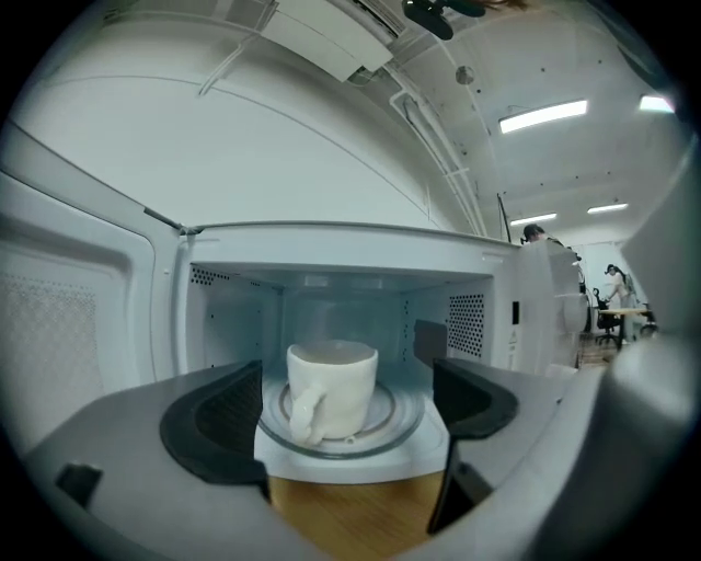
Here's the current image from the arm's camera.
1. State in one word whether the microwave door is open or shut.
Open
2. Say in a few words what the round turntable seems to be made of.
Clear glass
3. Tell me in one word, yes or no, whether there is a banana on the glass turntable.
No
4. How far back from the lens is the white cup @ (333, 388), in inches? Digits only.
5.1
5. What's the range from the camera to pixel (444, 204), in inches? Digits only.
114.0
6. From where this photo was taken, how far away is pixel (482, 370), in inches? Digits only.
2.8
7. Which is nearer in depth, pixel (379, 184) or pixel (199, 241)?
pixel (199, 241)
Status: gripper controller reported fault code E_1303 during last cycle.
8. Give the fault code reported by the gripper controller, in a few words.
E_1303
